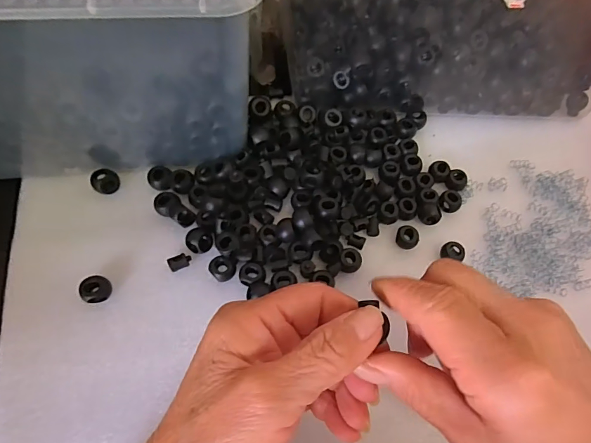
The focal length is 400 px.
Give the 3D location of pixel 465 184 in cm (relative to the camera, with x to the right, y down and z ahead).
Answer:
(15.3, -3.3, 34.4)

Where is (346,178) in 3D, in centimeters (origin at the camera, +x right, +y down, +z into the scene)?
(4.4, -3.4, 32.9)

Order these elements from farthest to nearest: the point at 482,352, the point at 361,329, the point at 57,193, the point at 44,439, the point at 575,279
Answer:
the point at 57,193, the point at 575,279, the point at 44,439, the point at 361,329, the point at 482,352

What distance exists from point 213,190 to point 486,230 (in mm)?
232

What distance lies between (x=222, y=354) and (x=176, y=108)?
19.2 centimetres

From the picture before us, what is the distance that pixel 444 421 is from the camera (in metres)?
0.159

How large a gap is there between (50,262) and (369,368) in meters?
0.270

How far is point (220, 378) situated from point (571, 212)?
34.7 cm

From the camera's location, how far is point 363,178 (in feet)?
1.121

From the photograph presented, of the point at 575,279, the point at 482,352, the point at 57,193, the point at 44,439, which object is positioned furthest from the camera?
the point at 57,193

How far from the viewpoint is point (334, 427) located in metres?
0.201

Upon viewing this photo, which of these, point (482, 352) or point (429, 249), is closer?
point (482, 352)

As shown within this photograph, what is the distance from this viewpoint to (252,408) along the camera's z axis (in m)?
0.140

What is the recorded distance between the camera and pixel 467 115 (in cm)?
38.8

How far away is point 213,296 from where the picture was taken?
0.307m

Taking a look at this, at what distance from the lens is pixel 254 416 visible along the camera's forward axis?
13.9cm

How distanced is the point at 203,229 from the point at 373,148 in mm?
157

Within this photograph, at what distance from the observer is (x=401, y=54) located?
1.120 ft

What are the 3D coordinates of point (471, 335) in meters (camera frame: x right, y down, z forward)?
(0.067, 0.044, 0.142)

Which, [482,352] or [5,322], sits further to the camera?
[5,322]

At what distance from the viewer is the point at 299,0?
368 mm

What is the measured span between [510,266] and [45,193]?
0.389 meters

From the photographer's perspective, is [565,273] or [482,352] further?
[565,273]
